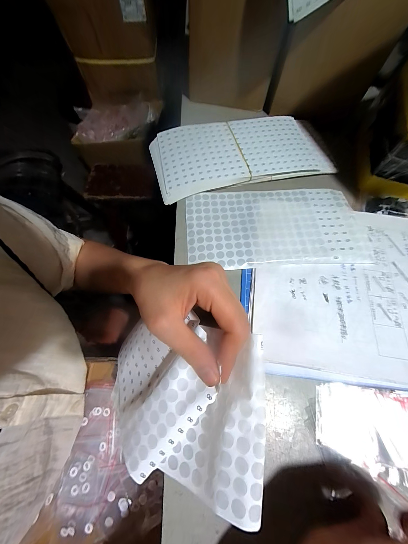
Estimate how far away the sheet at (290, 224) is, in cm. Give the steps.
Edge pixels: (186, 232), (363, 225)
Physical size ≈ 23.4 cm
Apparent size = √((363 − 186)² + (232 − 225)²) = 177 px
Focal length ≈ 200 px
Depth = focal length × physical size / apparent size = 200 × 23.4 / 177 = 26.4 cm
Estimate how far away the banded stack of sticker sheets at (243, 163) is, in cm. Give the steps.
Edge pixels: (155, 171), (315, 140)
Physical size ≈ 25.4 cm
Apparent size = √((315 − 155)² + (171 − 140)²) = 163 px
Depth = focal length × physical size / apparent size = 200 × 25.4 / 163 = 31.2 cm
